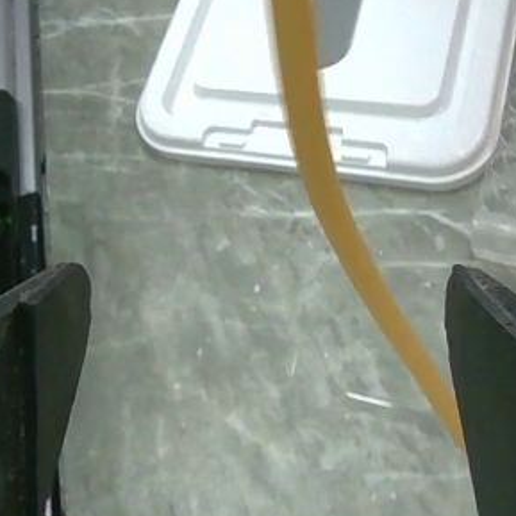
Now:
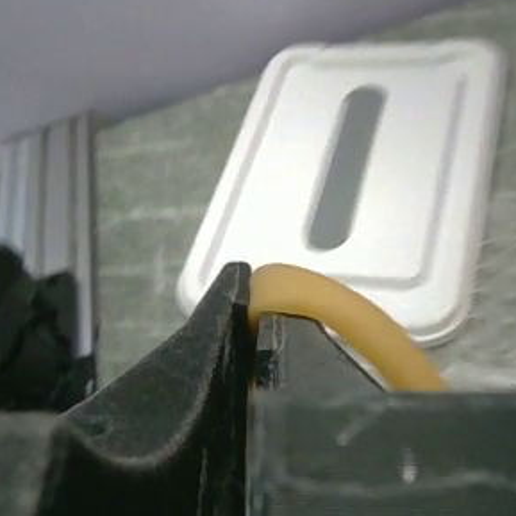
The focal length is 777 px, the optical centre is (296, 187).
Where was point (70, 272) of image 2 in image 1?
[8, 91]
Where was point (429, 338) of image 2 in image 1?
[449, 179]
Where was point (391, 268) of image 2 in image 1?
[402, 92]
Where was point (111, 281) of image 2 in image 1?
[58, 103]
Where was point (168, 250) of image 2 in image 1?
[125, 67]
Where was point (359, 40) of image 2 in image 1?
out of view
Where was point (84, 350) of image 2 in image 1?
[28, 187]
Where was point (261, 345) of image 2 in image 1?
on the gripper
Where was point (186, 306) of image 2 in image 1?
[148, 135]
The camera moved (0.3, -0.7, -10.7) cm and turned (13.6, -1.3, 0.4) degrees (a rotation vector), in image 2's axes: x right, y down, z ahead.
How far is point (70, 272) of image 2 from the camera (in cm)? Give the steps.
Same point in image 1: (8, 91)
Lens distortion: small
With the camera's turn undone = (8, 91) rotated by (-13.6, 1.3, -0.4) degrees = (28, 278)
Disparity in x = 28 - 70 = -42 px
Pixels from centre = 28 - 296 = -268 px
Depth = (focal length * move right - pixels from centre * move ahead) / disparity = (777 * 0.3 - (-268) * (-10.7)) / (-42) = (233.1 - 2867.6) / (-42) = -2634.5 / (-42) = 62.7 cm
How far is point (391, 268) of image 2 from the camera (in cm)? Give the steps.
Same point in image 1: (402, 92)
Lens distortion: small
With the camera's turn undone = (402, 92) rotated by (-13.6, 1.3, -0.4) degrees = (420, 276)
Disparity in x = 420 - 391 = 29 px
Pixels from centre = 420 - 296 = 124 px
Depth = (focal length * move right - pixels from centre * move ahead) / disparity = (777 * 0.3 - 124 * (-10.7)) / 29 = (233.1 - (-1326.8)) / 29 = 1559.9 / 29 = 53.8 cm
